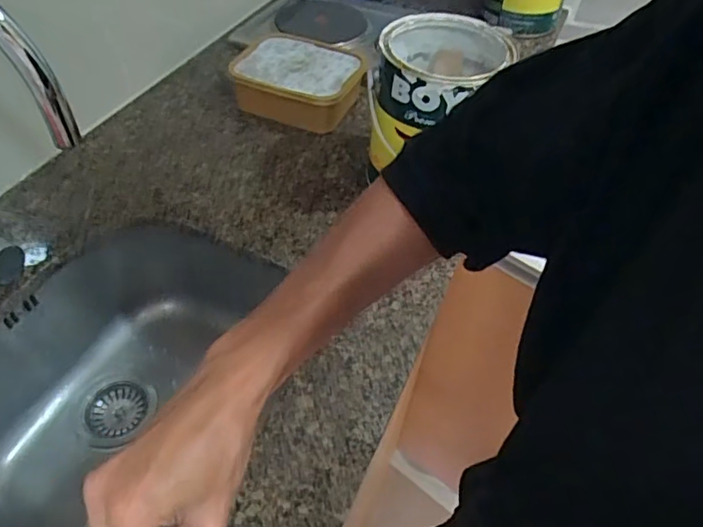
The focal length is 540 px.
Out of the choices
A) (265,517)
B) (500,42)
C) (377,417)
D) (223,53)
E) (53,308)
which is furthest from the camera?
(223,53)

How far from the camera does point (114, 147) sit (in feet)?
2.456

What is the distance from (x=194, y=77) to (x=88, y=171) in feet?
0.871

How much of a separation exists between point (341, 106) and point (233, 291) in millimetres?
322

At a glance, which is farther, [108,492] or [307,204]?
[307,204]

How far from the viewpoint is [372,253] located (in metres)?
0.360

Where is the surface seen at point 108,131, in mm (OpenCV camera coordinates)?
(-355, -194, 767)

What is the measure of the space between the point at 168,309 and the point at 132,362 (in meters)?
0.101

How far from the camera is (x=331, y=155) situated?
0.786 meters

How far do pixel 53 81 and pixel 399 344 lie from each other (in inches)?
16.27

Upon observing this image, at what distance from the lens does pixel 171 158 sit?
0.761m

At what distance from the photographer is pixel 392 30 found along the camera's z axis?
64.0cm

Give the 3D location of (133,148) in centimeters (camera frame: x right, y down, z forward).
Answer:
(-31.4, -16.5, 75.5)

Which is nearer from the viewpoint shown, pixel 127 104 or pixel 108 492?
pixel 108 492

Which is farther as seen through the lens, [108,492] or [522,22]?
[522,22]

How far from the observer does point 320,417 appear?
1.756 ft

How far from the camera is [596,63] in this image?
30.0cm

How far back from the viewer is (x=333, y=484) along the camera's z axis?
1.631 feet

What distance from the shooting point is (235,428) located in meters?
0.309

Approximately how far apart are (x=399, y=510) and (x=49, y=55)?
3.867 ft

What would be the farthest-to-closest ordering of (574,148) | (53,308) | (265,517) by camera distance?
(53,308) > (265,517) > (574,148)

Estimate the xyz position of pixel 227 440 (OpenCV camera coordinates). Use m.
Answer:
(-0.071, 0.100, 0.305)

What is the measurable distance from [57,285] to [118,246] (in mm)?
115
